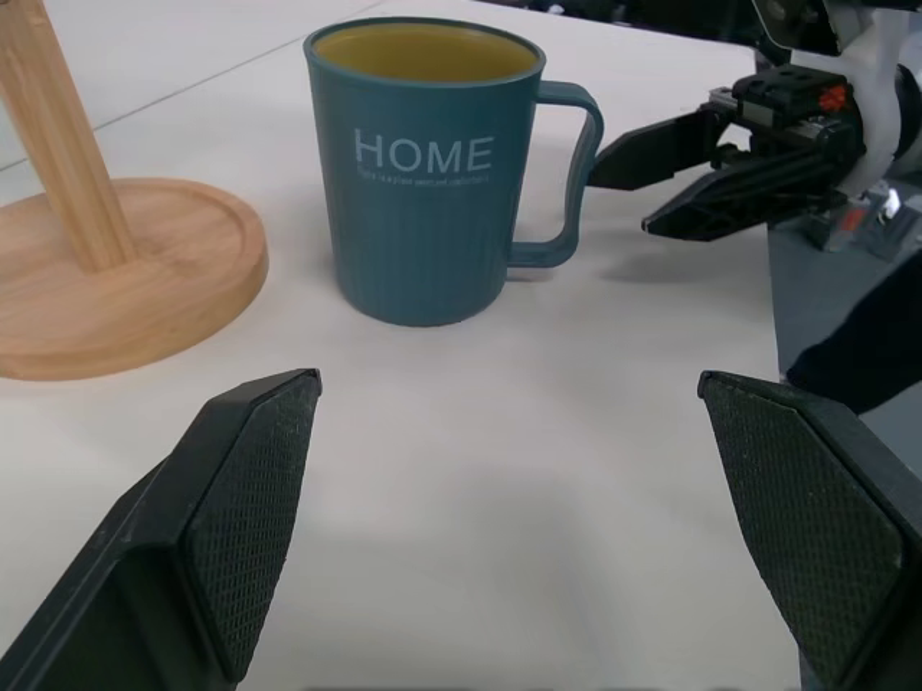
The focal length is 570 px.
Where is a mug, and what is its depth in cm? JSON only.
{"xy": [422, 166], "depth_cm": 17.9}
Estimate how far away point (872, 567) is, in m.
0.061
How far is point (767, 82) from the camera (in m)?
0.232
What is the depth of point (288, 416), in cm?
8.8
